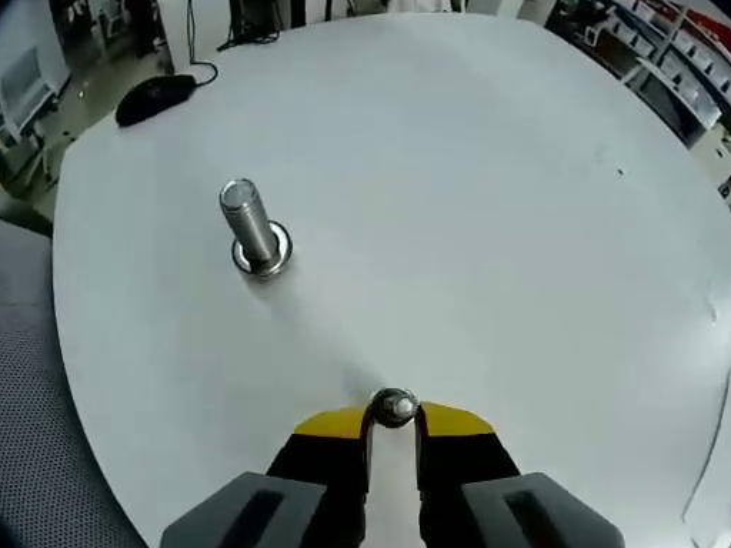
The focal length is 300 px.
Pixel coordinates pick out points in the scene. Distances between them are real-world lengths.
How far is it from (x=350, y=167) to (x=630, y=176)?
14.39 inches

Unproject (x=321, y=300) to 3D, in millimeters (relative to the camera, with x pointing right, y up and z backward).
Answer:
(-26, -15, -175)

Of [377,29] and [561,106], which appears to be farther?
[377,29]

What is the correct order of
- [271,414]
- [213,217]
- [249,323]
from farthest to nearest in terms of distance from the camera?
[213,217]
[249,323]
[271,414]

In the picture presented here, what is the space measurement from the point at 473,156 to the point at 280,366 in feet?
0.736

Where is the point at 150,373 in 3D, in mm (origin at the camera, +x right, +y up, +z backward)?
(-137, -63, -147)

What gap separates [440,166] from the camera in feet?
0.747

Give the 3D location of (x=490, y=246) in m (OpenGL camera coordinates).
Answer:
(0.088, 0.020, -0.198)

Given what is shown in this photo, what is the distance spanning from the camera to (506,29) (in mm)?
463

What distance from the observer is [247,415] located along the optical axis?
144mm

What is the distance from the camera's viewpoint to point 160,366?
15.0 cm

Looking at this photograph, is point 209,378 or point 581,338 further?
point 581,338

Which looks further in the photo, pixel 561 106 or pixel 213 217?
pixel 561 106

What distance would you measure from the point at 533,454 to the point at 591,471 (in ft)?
0.204

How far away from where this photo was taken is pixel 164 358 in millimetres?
152

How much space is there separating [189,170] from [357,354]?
205 mm

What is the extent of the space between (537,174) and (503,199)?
6.2cm

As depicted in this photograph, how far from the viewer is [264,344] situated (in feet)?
0.532

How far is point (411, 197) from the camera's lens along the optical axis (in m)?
0.211

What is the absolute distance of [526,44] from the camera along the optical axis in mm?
427

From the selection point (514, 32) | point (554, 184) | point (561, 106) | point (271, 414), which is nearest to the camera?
point (271, 414)

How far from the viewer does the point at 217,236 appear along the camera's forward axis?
0.189m

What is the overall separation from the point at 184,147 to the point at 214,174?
2.46 inches
